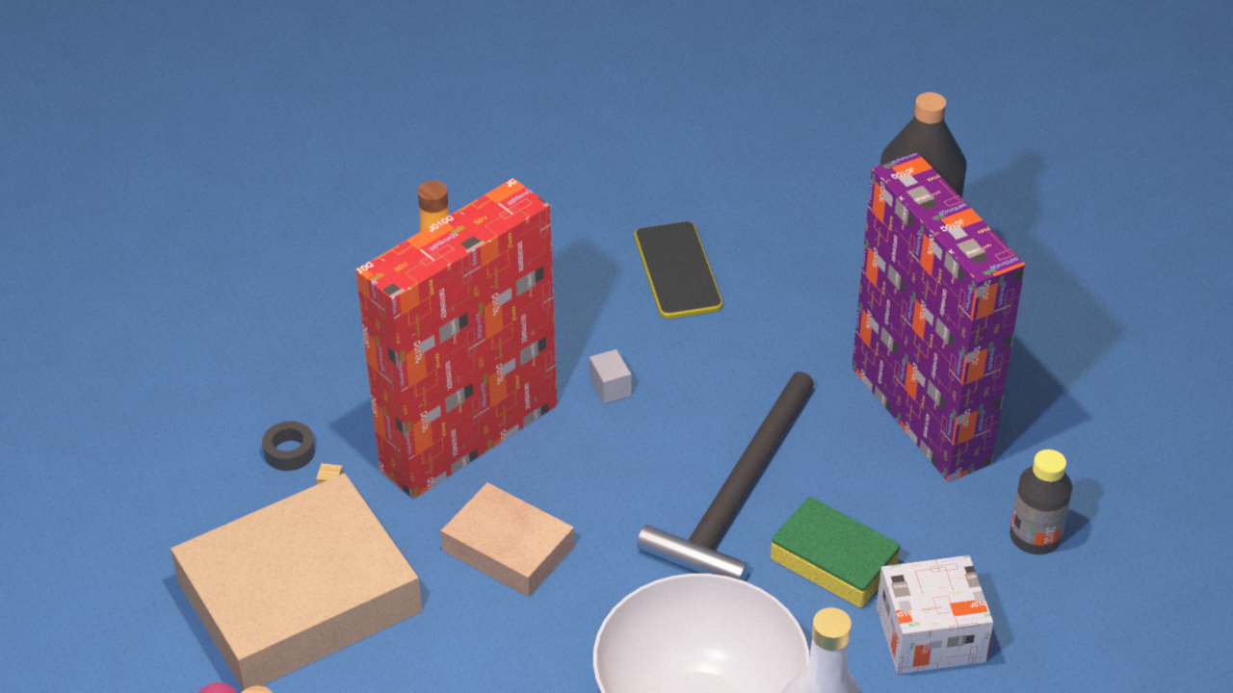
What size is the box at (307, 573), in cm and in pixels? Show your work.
True span ≈ 19.4 cm
Endpoints: (203, 623), (388, 536)
Span in pixels = √((388 − 203)² + (623 − 536)²) = 204 px
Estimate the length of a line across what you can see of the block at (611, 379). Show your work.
True span ≈ 5.1 cm
Endpoints: (603, 353), (617, 399)
Span in pixels = √((617 − 603)² + (399 − 353)²) = 48 px
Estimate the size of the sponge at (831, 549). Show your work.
True span ≈ 10.8 cm
Endpoints: (784, 523), (879, 575)
Span in pixels = √((879 − 784)² + (575 − 523)²) = 108 px
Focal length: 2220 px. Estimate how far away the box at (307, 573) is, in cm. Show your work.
Distance from the camera = focal length × true span / span in pixels = 2220 × 19.4 / 204 = 211.1 cm
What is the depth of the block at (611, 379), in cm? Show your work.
Distance from the camera = focal length × true span / span in pixels = 2220 × 5.1 / 48 = 235.9 cm
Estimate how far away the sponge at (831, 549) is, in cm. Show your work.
Distance from the camera = focal length × true span / span in pixels = 2220 × 10.8 / 108 = 222.0 cm
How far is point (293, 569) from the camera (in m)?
2.13
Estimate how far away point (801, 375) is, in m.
2.35
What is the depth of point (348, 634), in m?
2.12
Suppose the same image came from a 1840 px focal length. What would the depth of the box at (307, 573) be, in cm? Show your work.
Distance from the camera = focal length × true span / span in pixels = 1840 × 19.4 / 204 = 175.0 cm
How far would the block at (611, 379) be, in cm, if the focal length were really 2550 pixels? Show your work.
Distance from the camera = focal length × true span / span in pixels = 2550 × 5.1 / 48 = 270.9 cm
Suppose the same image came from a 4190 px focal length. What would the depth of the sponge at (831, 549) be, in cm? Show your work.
Distance from the camera = focal length × true span / span in pixels = 4190 × 10.8 / 108 = 419.0 cm
